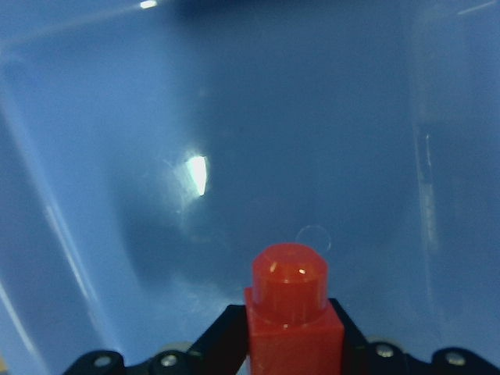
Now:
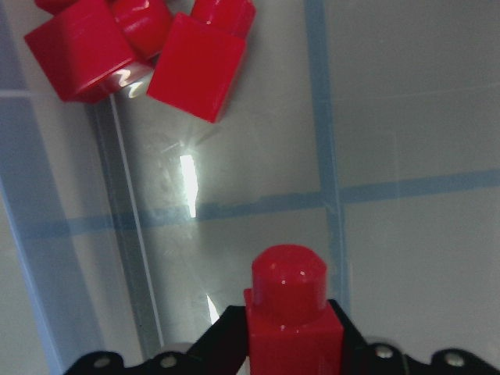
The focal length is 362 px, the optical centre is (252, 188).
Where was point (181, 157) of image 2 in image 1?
out of view
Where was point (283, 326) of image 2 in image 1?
moved
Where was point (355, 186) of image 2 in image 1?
out of view
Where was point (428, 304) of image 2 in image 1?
out of view
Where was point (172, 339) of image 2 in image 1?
out of view
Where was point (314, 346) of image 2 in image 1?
moved
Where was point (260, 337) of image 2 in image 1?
moved
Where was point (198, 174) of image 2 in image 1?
out of view
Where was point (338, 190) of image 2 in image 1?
out of view
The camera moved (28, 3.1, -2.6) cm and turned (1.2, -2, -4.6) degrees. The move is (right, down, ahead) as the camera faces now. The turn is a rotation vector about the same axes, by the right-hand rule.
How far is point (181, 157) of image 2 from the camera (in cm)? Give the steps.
Match in image 1: out of view, so can't triangulate
Estimated depth ≈ 19.5 cm
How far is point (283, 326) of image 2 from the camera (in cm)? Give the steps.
Match in image 1: it moved, so can't triangulate
Estimated depth ≈ 12.5 cm
